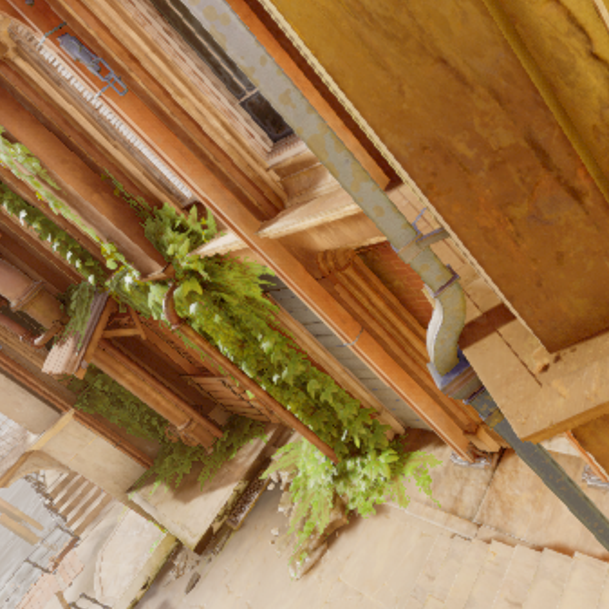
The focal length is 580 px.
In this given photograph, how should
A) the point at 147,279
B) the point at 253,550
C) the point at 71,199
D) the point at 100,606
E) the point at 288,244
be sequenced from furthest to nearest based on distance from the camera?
1. the point at 100,606
2. the point at 253,550
3. the point at 147,279
4. the point at 71,199
5. the point at 288,244

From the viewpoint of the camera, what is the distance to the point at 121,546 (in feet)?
62.0

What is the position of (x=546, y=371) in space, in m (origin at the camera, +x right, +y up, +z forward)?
(0.96, -0.26, 2.20)

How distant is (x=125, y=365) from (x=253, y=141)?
7.92m

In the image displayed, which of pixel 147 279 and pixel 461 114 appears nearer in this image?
pixel 461 114

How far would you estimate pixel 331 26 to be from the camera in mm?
1625

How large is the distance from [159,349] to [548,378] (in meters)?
11.9

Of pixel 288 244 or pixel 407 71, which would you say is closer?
pixel 407 71

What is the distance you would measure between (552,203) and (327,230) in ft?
14.0

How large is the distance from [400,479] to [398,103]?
27.5 feet

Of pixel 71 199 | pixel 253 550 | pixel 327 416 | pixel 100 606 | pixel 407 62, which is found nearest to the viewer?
pixel 407 62

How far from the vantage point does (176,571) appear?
12265 millimetres

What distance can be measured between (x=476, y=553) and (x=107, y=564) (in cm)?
1459

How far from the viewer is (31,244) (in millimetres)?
12331

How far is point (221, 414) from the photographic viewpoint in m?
14.6

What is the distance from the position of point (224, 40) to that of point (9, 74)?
6350 millimetres

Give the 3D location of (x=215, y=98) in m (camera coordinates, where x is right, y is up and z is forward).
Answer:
(-0.87, 2.11, 5.91)

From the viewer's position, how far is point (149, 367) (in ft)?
45.4

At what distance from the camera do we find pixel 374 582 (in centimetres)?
853

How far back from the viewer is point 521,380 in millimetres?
2273

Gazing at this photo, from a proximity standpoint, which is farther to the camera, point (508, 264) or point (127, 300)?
point (127, 300)

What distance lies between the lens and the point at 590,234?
6.17 feet

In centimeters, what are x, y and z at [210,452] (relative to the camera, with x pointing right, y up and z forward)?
(-193, -320, 1413)
